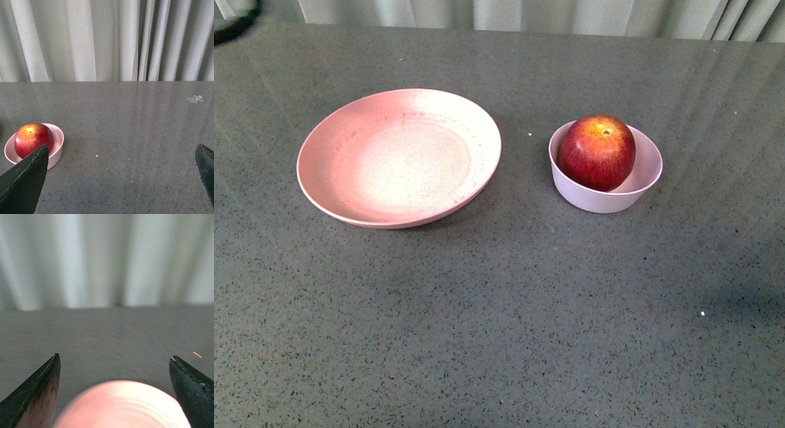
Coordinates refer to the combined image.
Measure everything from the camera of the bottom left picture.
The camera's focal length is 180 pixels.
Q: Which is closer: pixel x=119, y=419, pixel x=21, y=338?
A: pixel x=119, y=419
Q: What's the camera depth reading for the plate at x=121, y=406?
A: about 12.3 inches
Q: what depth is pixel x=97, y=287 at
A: about 19.2 inches
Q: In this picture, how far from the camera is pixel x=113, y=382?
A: about 13.3 inches
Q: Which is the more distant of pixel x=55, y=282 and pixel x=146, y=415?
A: pixel x=55, y=282
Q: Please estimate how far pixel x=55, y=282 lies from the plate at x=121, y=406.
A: about 13.9 inches
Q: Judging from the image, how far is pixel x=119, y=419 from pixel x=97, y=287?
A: about 12.8 inches
